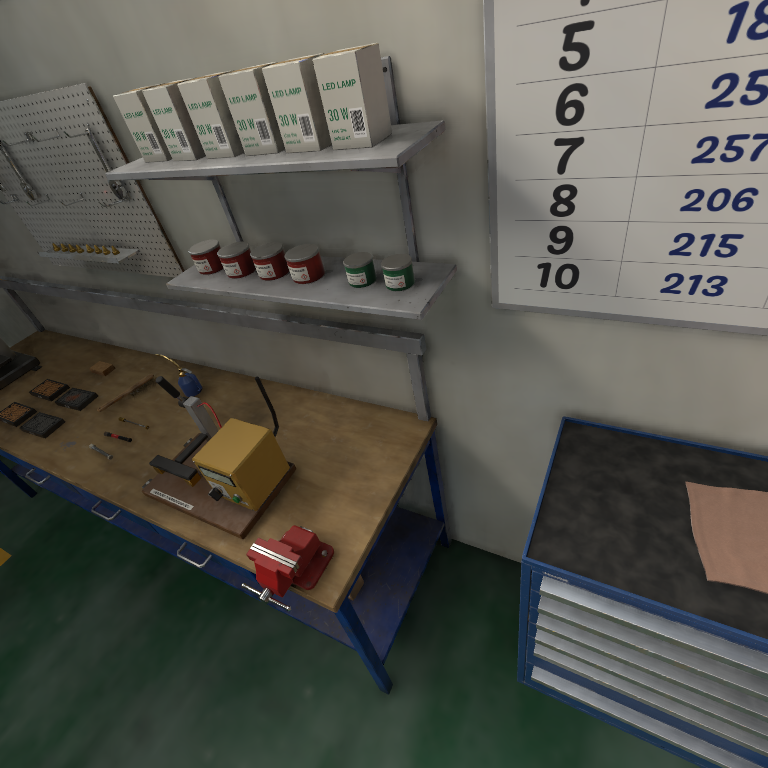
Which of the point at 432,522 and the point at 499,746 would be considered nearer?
the point at 499,746

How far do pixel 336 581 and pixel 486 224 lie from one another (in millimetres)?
972

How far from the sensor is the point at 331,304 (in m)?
1.089

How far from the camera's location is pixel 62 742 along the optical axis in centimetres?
175.3

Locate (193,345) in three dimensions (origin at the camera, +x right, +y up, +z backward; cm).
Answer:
(-85.8, 17.3, -201.8)

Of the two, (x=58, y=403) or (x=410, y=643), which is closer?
(x=410, y=643)

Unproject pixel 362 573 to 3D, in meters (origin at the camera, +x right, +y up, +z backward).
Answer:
(-0.087, -0.768, -1.816)

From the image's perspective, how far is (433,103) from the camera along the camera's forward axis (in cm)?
91.8

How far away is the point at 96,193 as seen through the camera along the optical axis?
158.2cm

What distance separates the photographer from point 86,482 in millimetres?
1640

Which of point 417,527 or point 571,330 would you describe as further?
point 417,527

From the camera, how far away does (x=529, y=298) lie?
3.573 feet

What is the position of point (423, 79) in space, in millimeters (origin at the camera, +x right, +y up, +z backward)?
(79, 609, -897)

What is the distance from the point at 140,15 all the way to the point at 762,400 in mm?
1717

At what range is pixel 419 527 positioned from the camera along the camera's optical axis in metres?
1.926

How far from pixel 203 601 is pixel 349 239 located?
1.811 metres

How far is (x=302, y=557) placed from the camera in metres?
1.186

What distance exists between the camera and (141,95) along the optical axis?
1.037 metres

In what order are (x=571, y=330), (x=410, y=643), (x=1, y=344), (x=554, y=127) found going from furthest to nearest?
(x=1, y=344), (x=410, y=643), (x=571, y=330), (x=554, y=127)

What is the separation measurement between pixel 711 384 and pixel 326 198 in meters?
1.045

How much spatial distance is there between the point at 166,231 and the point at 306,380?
2.379 feet

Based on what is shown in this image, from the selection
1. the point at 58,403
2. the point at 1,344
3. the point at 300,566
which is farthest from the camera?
the point at 1,344

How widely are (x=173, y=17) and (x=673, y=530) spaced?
64.42 inches
